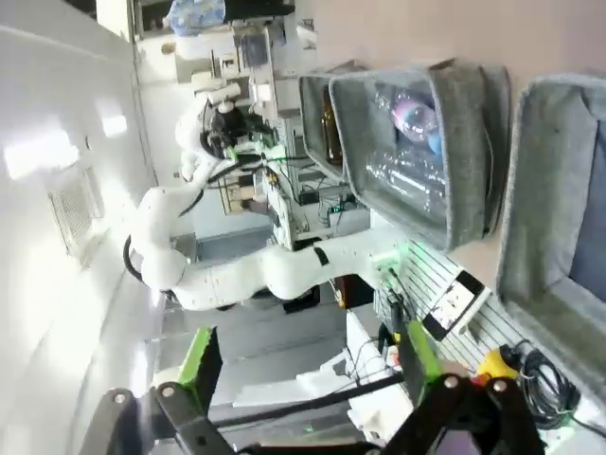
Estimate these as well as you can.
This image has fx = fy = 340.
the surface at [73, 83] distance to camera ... 2.6 meters.
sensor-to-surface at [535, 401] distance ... 0.5 meters.
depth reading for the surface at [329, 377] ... 1.3 meters.
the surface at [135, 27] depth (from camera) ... 4.1 meters.
